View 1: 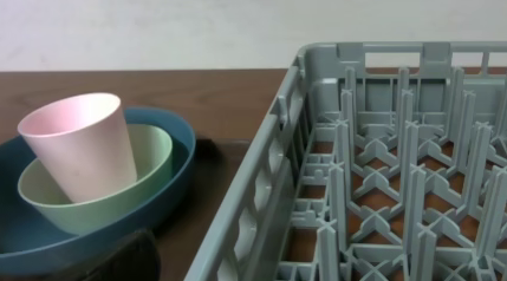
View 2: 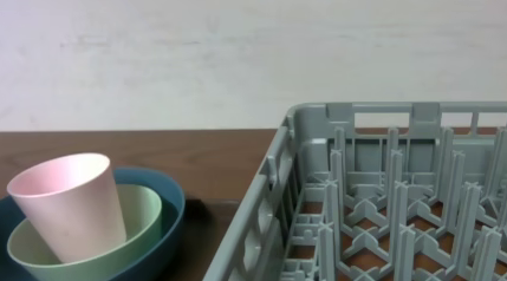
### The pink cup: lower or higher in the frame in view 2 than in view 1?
lower

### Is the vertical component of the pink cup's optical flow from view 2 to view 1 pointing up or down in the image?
up

